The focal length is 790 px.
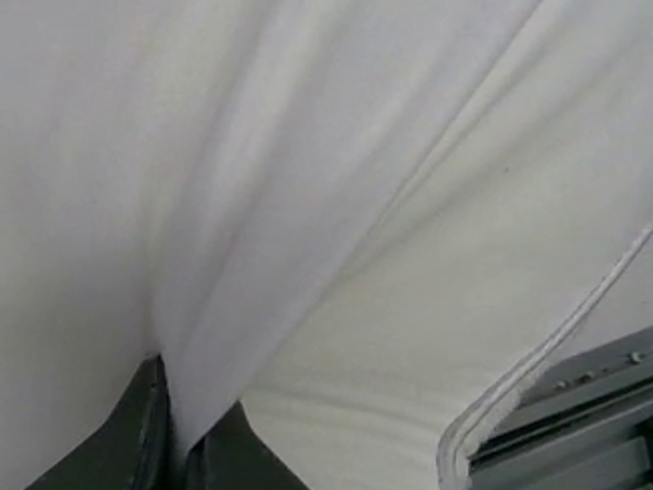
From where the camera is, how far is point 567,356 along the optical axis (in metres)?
0.459

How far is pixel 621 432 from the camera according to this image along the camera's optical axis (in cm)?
47.8

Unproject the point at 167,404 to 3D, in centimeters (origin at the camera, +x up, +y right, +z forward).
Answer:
(-2.4, -2.4, 11.6)

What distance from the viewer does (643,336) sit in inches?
18.99

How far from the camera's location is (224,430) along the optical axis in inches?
4.11

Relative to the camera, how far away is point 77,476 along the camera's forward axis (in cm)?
8.7

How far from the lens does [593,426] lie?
470mm

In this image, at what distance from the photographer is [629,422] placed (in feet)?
1.573

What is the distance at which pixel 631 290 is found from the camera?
1.562ft

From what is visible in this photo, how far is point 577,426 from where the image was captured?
0.466m
